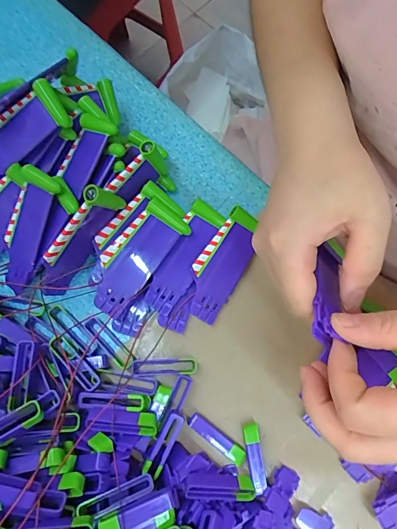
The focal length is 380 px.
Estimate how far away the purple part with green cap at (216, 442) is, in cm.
26.5
